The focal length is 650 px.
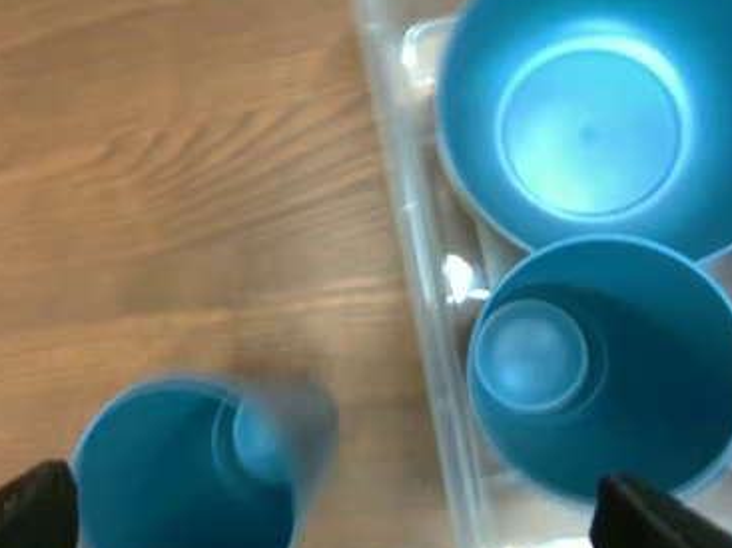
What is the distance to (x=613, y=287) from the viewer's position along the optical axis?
0.299 meters

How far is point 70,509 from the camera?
0.307 feet

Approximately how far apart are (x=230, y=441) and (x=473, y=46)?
26.7 cm

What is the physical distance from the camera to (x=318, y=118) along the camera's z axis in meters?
0.415

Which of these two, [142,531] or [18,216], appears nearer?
[142,531]

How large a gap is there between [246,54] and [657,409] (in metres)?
0.322

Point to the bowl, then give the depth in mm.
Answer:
[629,82], 360 mm

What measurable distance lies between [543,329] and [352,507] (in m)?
0.155

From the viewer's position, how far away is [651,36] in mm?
350

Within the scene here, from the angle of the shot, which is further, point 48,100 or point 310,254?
point 48,100

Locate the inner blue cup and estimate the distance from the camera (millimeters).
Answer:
[609,369], 354 millimeters

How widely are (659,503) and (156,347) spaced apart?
37.5 cm

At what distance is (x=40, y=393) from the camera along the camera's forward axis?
421mm

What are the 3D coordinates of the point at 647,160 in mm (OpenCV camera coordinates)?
(154, -62, 359)

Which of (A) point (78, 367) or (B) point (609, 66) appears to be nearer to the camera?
(B) point (609, 66)

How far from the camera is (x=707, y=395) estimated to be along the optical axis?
0.256 metres

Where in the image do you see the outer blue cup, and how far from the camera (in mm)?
(184,491), 330 mm

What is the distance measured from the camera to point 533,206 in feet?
1.186

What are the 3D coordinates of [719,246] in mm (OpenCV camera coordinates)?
(161, -13, 300)

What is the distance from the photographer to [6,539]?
7.4cm
